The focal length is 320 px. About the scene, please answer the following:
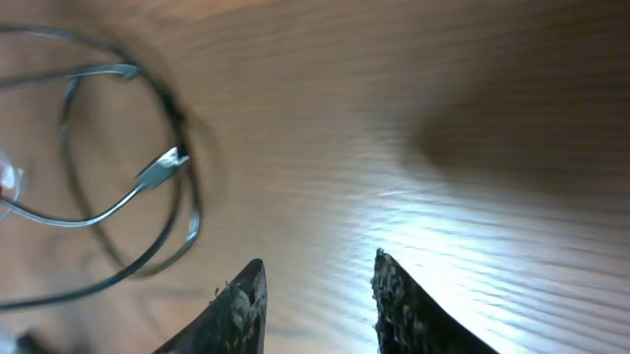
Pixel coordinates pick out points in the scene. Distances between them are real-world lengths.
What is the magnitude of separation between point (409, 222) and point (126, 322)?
0.969ft

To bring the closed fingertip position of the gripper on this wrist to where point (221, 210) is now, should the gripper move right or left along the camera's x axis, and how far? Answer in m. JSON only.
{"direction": "left", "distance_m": 0.056}

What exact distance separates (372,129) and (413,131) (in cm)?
1.8

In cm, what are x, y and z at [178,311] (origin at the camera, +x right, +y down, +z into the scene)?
(-10.3, 10.5, 24.5)

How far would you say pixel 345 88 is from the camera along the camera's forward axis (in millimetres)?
141

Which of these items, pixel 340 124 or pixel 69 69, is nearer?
pixel 340 124

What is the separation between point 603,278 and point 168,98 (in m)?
0.232

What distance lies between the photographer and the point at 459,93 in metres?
0.117

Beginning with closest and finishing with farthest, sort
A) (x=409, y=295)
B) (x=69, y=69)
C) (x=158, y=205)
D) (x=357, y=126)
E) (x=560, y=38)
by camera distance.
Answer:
(x=409, y=295)
(x=560, y=38)
(x=357, y=126)
(x=158, y=205)
(x=69, y=69)

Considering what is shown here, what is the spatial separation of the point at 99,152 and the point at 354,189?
23.8cm

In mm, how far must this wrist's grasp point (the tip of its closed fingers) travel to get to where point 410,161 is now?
68

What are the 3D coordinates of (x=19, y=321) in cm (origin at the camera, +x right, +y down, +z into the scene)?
(-46.4, 23.1, 50.3)

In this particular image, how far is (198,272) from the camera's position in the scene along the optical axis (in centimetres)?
22.2

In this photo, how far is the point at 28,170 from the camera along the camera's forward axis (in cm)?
37.2

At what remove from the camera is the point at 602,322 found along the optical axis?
10.5 centimetres

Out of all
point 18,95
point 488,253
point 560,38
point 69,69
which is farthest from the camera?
point 18,95

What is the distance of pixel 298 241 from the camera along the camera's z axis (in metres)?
0.169

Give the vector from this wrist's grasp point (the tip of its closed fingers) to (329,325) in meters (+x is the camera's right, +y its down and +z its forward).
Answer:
(0.009, 0.045, 0.073)

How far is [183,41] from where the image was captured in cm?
19.2

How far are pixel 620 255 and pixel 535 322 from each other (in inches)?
1.42

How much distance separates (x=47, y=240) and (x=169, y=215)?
0.260 meters

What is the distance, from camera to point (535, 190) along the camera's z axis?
10.9 centimetres

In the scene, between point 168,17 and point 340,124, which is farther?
point 168,17

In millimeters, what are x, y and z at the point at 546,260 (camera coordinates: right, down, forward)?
(82, 30, 111)

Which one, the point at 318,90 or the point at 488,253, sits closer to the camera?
the point at 488,253

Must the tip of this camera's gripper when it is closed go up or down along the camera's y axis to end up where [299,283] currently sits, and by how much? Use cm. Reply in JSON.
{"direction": "down", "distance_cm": 2.4}

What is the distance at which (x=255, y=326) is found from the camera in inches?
3.28
